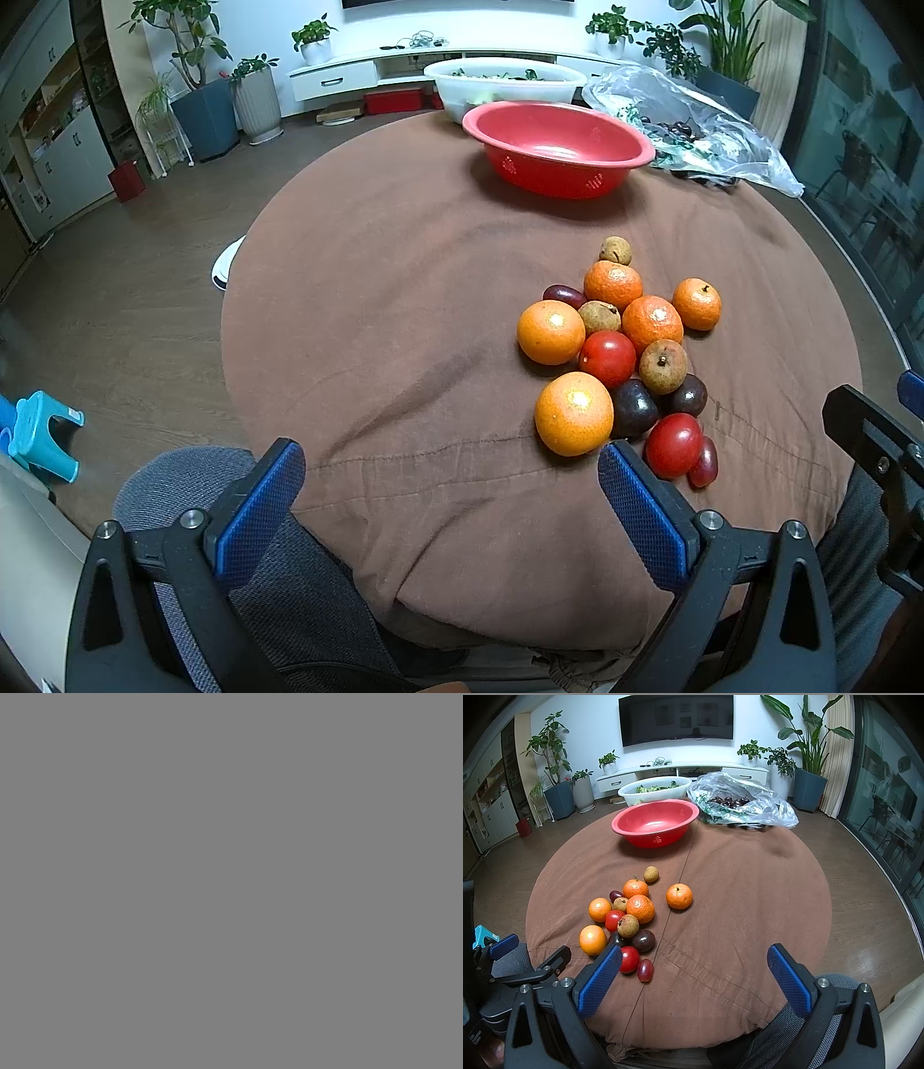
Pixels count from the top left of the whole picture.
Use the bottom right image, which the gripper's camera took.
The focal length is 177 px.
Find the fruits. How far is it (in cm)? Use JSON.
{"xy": [624, 922], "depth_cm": 19.0}
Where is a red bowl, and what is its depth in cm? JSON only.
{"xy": [655, 823], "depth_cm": 42.2}
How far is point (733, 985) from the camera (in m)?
0.176
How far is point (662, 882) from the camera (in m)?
0.286
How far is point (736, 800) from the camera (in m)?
0.459
